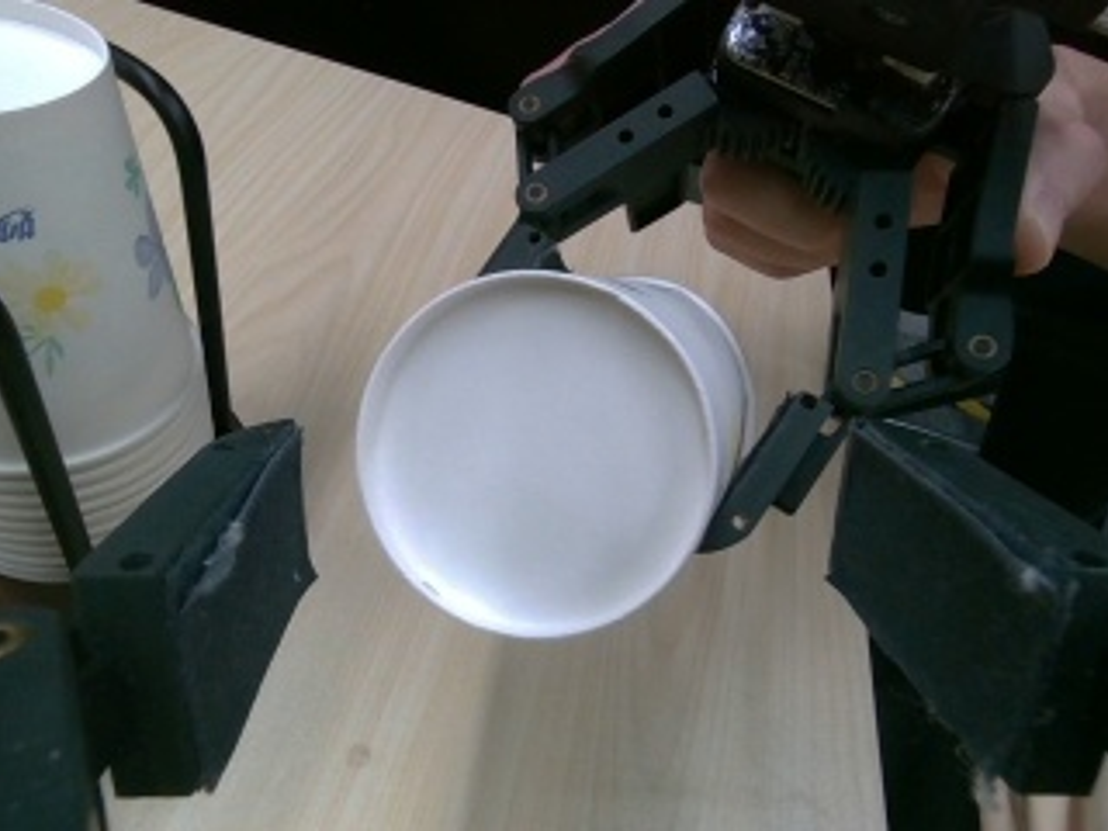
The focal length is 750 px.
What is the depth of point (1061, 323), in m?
0.359
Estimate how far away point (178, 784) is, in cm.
7.0
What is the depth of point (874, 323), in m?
0.147
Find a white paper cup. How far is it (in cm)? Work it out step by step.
Position in the image: (555, 406)
Edges: (554, 275), (554, 635)
Span in the image = 635 - 275 = 360 px
Physical span ~ 5.1 cm
Distance from the camera = focal length * physical span / span in the image = 750 * 5.1 / 360 = 10.6 cm
